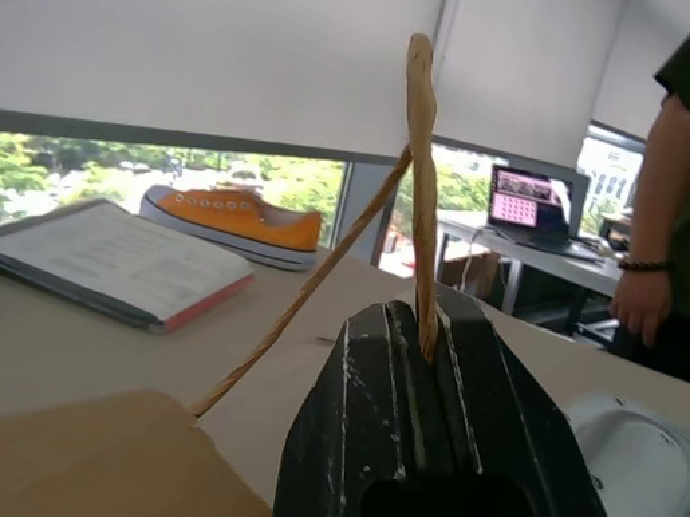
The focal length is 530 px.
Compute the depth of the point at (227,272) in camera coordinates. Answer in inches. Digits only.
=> 23.0
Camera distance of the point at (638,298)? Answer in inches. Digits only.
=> 35.0
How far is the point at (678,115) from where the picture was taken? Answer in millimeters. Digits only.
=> 886
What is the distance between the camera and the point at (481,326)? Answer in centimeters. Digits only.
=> 7.4
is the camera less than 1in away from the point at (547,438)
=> no
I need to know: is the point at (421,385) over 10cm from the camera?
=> no
